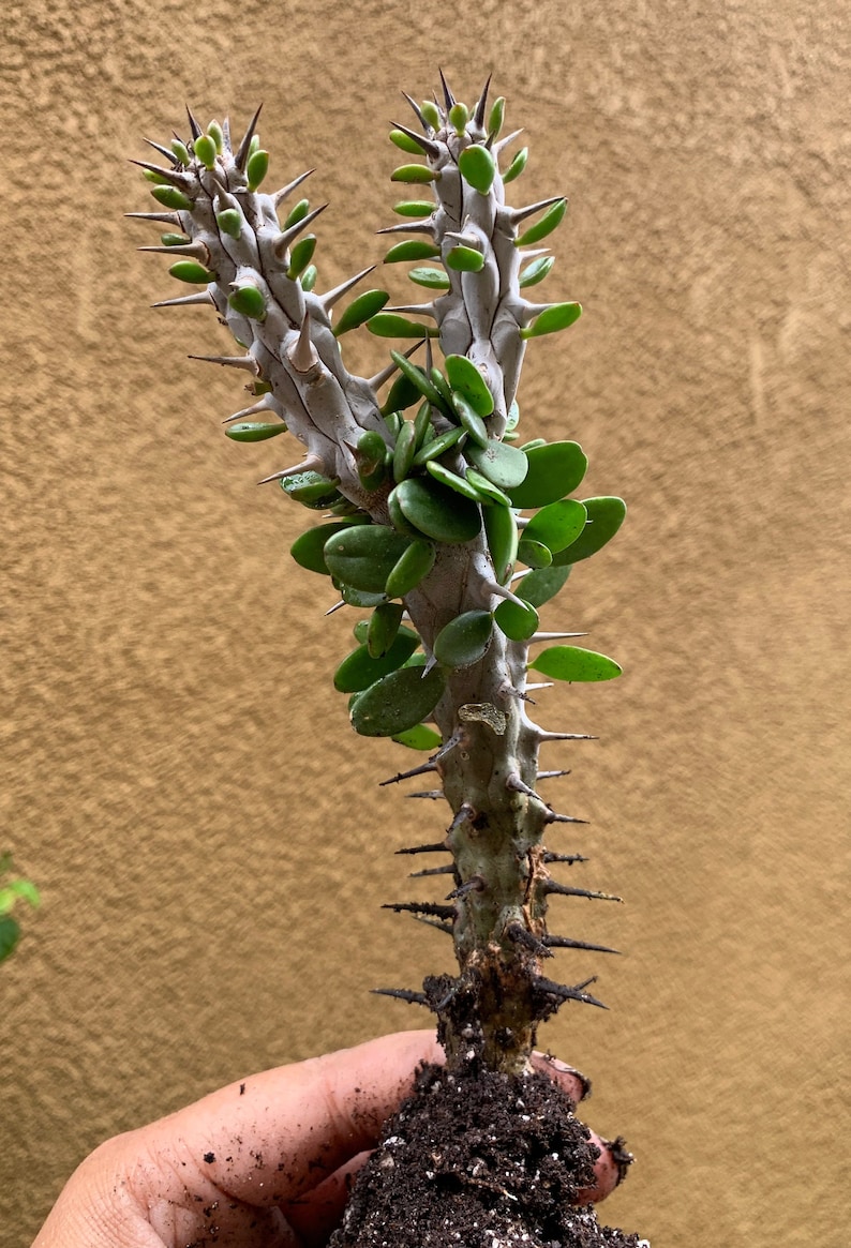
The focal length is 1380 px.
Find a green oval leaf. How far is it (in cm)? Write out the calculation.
Location: (397, 702)
Endpoints: (352, 725), (445, 677)
Apparent span = sqrt((445 - 352)^2 + (725 - 677)^2) = 105 px
Physical span: about 2.2 cm
Distance from the camera = focal length * physical span / apparent span = 1380 * 2.2 / 105 = 28.9 cm
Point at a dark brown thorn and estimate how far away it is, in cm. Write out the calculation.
Location: (577, 945)
Endpoints: (545, 940), (620, 951)
Apparent span = sqrt((620 - 545)^2 + (951 - 940)^2) = 76 px
Physical span: about 1.7 cm
Distance from the camera = focal length * physical span / apparent span = 1380 * 1.7 / 76 = 30.9 cm
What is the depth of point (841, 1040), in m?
0.450
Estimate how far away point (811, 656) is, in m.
0.461
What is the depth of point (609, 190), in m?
0.457
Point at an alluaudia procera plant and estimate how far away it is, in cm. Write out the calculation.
Location: (422, 508)
Endpoints: (250, 126), (526, 1062)
Apparent span = sqrt((526 - 250)^2 + (1062 - 126)^2) = 976 px
Physical span: about 19.8 cm
Distance from the camera = focal length * physical span / apparent span = 1380 * 19.8 / 976 = 28.0 cm
